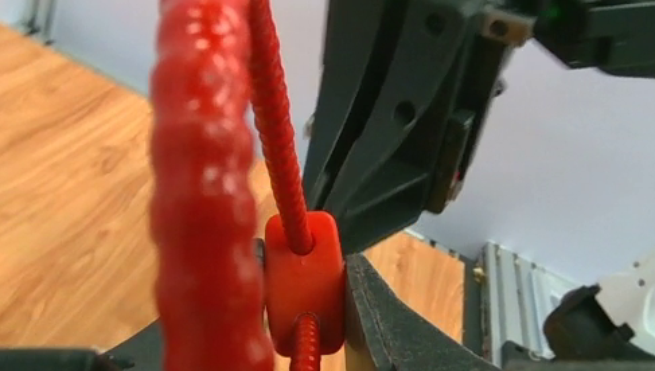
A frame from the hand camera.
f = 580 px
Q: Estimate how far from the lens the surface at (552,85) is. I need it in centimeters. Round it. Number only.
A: 74
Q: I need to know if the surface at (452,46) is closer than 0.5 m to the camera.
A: Yes.
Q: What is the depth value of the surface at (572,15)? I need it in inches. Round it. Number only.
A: 11
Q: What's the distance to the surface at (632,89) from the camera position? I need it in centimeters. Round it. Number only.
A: 72
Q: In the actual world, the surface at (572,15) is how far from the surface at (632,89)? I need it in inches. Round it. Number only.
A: 20
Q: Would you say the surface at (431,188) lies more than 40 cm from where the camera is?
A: No.
